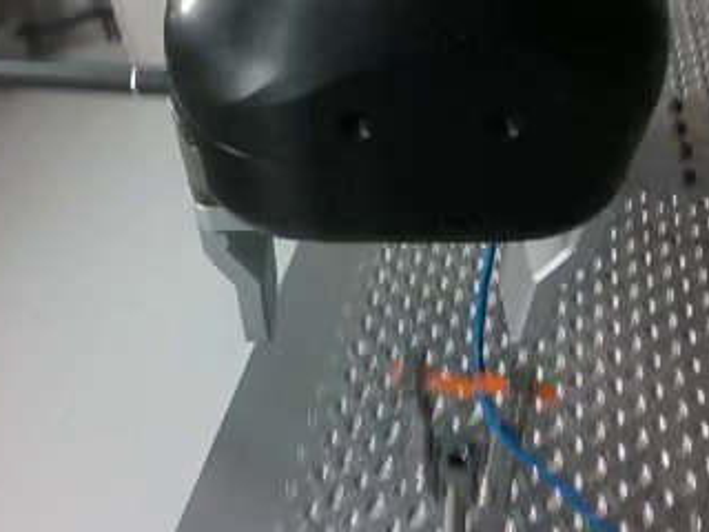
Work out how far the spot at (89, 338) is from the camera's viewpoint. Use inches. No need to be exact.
It's 17 inches away.
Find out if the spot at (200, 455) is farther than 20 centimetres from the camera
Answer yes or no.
Yes.
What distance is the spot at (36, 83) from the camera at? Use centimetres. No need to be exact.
Close to 73 centimetres.
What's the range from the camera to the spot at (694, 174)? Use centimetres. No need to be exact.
The depth is 48 centimetres.
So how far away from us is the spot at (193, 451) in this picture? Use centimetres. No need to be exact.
That's 35 centimetres.
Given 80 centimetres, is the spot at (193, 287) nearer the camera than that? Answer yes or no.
Yes.
